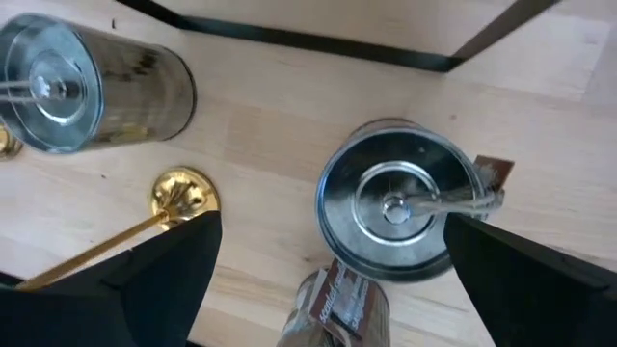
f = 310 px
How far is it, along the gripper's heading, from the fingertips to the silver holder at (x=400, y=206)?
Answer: 33 millimetres
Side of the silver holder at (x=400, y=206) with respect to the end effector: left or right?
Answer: Right
